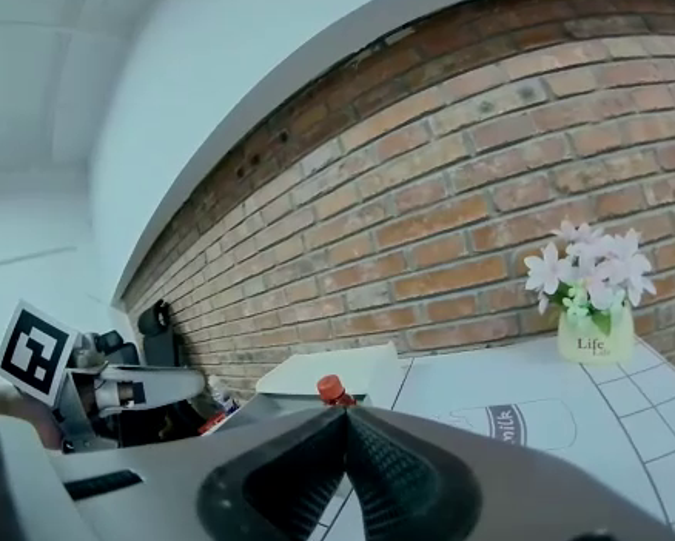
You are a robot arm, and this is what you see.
Q: Pixel x=251, y=281 — depth?
A: 311.9 centimetres B: 150.8 centimetres C: 35.3 centimetres D: 72.9 centimetres
A: D: 72.9 centimetres
Q: What's the difference between how far pixel x=201, y=420 is and how far pixel x=407, y=235 is from the camera?
A: 56.0 centimetres B: 11.7 centimetres C: 25.6 centimetres
A: A: 56.0 centimetres
Q: the depth at pixel x=430, y=429?
A: 19.2 centimetres B: 7.5 centimetres C: 12.0 centimetres D: 30.7 centimetres
A: B: 7.5 centimetres
